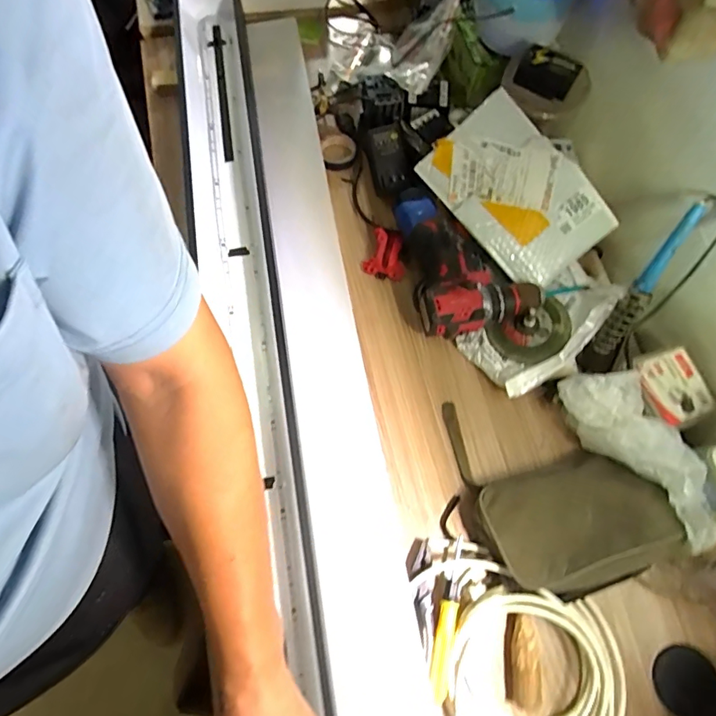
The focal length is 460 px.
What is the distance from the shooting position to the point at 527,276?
0.586 metres

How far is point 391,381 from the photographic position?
593mm

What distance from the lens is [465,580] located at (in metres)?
0.506

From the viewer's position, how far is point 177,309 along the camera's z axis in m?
0.250

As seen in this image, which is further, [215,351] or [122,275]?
[215,351]

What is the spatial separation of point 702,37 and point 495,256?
0.896 feet

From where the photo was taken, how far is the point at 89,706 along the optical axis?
112.2 cm

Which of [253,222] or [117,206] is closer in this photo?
[117,206]

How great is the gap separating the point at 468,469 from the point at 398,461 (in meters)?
0.084

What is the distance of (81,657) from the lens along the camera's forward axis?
362 millimetres

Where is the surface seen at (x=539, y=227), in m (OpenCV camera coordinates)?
(0.227, -0.163, 0.578)

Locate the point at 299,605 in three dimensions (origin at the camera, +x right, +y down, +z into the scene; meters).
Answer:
(-0.061, 0.257, 0.480)

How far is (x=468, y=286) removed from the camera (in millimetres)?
568

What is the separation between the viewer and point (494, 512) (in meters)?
0.504

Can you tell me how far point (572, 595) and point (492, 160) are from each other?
51.9cm

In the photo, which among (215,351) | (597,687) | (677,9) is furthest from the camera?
(597,687)

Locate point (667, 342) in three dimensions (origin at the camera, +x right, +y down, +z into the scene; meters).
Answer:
(0.390, -0.020, 0.584)

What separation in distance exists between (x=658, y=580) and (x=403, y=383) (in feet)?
1.188

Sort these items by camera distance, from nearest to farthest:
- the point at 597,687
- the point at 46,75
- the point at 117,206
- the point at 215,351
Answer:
the point at 46,75, the point at 117,206, the point at 215,351, the point at 597,687

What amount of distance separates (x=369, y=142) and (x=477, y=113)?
0.477 feet

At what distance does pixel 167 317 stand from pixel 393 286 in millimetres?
419

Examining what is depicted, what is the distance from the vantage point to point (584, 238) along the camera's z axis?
595 mm

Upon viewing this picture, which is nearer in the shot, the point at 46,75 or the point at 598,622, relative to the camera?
the point at 46,75
